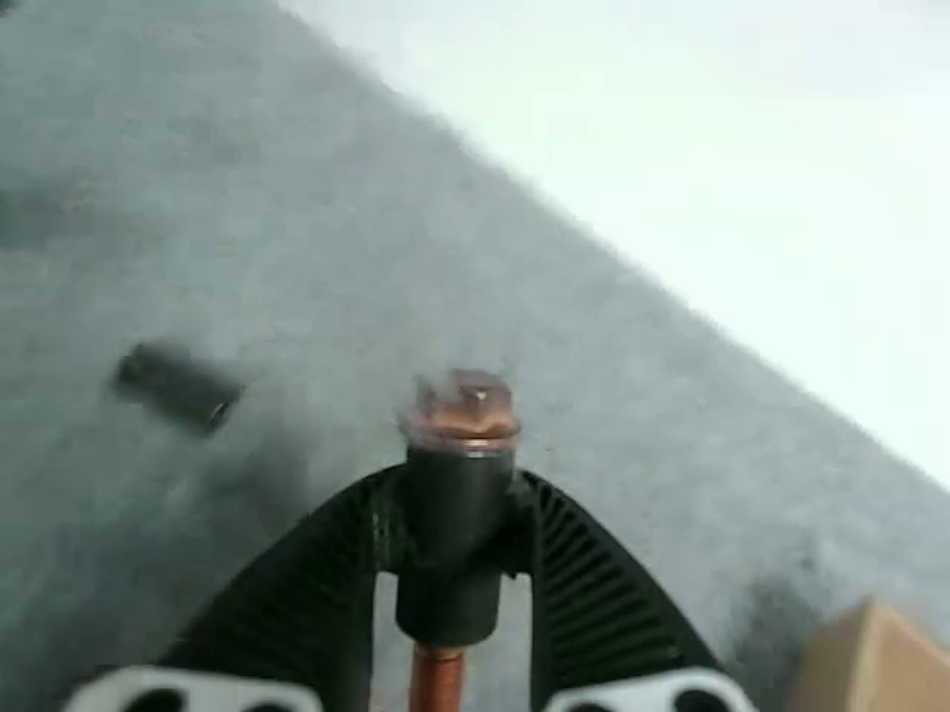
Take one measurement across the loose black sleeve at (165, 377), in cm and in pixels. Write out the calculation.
Actual span ≈ 3.6 cm
Endpoints: (125, 356), (228, 411)
Span in the image = √((228 - 125)² + (411 - 356)²) = 117 px
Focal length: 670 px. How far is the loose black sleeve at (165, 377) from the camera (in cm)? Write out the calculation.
Distance from the camera = focal length · actual span / span in the image = 670 · 3.6 / 117 = 20.6 cm
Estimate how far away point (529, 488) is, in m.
0.123
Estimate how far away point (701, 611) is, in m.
0.255
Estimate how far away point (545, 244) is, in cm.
41.2
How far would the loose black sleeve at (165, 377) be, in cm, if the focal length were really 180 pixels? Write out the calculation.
Distance from the camera = focal length · actual span / span in the image = 180 · 3.6 / 117 = 5.5 cm
